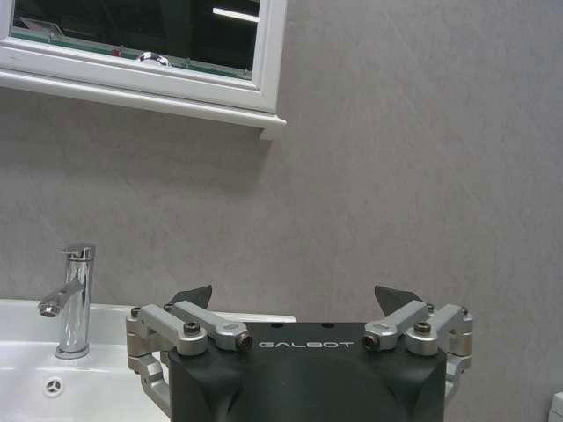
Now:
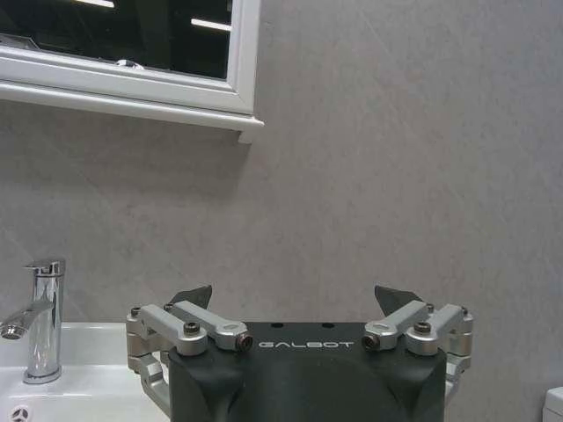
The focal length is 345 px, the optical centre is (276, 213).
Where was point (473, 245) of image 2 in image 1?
[487, 247]
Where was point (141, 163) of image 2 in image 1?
[166, 156]
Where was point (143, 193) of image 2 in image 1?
[168, 185]
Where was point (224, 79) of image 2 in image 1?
[249, 77]
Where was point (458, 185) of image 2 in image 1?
[475, 188]
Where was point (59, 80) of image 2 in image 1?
[94, 76]
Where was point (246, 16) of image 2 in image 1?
[273, 16]
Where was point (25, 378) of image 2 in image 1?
[57, 353]
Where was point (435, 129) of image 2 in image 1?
[455, 131]
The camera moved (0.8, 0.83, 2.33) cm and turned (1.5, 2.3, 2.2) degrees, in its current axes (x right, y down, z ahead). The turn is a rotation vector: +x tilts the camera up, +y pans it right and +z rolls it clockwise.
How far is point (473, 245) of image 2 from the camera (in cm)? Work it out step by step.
Match in image 1: (487, 247)
Lens distortion: small
With the camera's turn undone = (487, 247) rotated by (-1.5, -2.3, -2.2) degrees = (470, 248)
Disparity in x = 470 - 473 = -3 px, too small to triangulate
Depth by eye ≈ 81.3 cm
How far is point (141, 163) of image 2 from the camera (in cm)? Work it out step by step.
Match in image 1: (166, 156)
Lens distortion: small
With the camera's turn undone = (166, 156) rotated by (-1.5, -2.3, -2.2) degrees = (149, 169)
Disparity in x = 149 - 141 = 8 px, too small to triangulate
Depth by eye ≈ 65.2 cm
